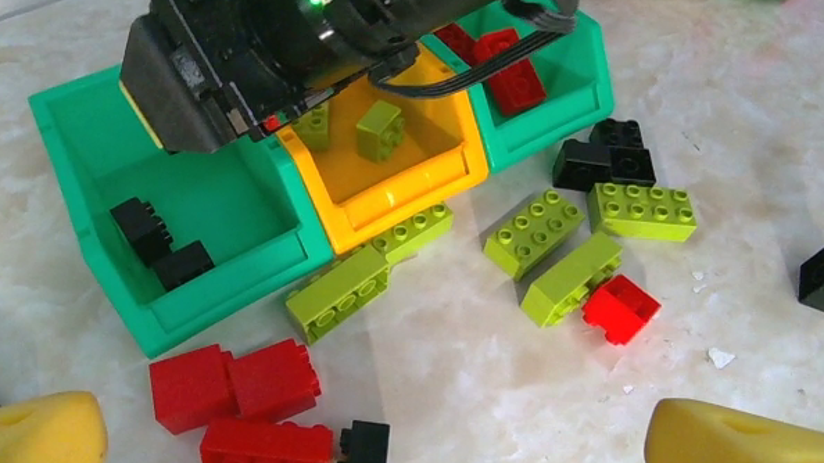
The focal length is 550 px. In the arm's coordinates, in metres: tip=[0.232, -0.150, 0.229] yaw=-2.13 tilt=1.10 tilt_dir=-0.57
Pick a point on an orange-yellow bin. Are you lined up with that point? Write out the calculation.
Orange-yellow bin: pixel (359, 196)
Spot straight below the gripper: below the picture
Error right in the picture ≈ -0.005 m
Error up in the picture ≈ 0.188 m
Picture right, in the arm's axes = (cos(yaw), sin(yaw)) = (cos(-2.13), sin(-2.13)) = (-0.531, -0.848)
Picture up, in the arm's axes = (-sin(yaw), cos(yaw)) = (0.848, -0.531)
Move = error right × picture right + error up × picture up = -0.005 × (-0.531, -0.848) + 0.188 × (0.848, -0.531) = (0.162, -0.096) m
Target = tip + move = (0.232, -0.150) + (0.162, -0.096) = (0.394, -0.246) m
Length of the move = √(0.162² + (-0.096)²) = 0.188 m
Lined up (within 0.02 m)? 0.188 ≥ 0.02, so no
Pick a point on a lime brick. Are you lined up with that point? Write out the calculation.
Lime brick: pixel (548, 219)
Spot straight below the gripper: below the picture
Error right in the picture ≈ 0.120 m
Error up in the picture ≈ 0.193 m
Picture right, in the arm's axes = (cos(yaw), sin(yaw)) = (cos(-2.13), sin(-2.13)) = (-0.531, -0.848)
Picture up, in the arm's axes = (-sin(yaw), cos(yaw)) = (0.848, -0.531)
Move = error right × picture right + error up × picture up = 0.120 × (-0.531, -0.848) + 0.193 × (0.848, -0.531) = (0.100, -0.204) m
Target = tip + move = (0.232, -0.150) + (0.100, -0.204) = (0.332, -0.354) m
Length of the move = √(0.100² + (-0.204)²) = 0.227 m
Lined up (within 0.02 m)? 0.227 ≥ 0.02, so no
